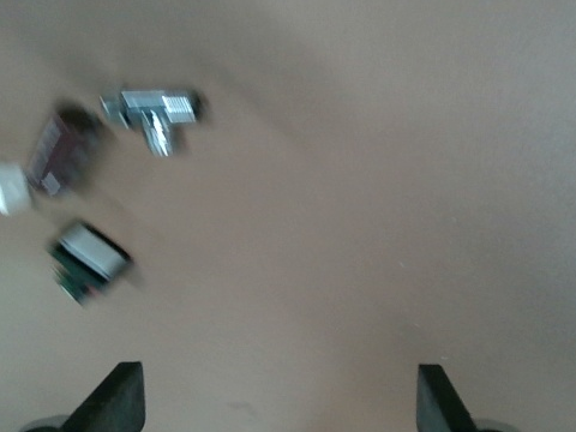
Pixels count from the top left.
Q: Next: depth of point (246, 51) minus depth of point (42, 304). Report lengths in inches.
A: -5.0 inches
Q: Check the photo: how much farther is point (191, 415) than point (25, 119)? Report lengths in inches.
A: 3.6 inches
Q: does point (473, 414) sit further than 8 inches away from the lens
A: yes
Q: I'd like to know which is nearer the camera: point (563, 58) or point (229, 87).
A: point (563, 58)
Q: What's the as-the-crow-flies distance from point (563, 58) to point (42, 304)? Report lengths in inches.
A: 16.6 inches
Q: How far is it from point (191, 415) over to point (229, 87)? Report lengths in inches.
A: 11.6 inches
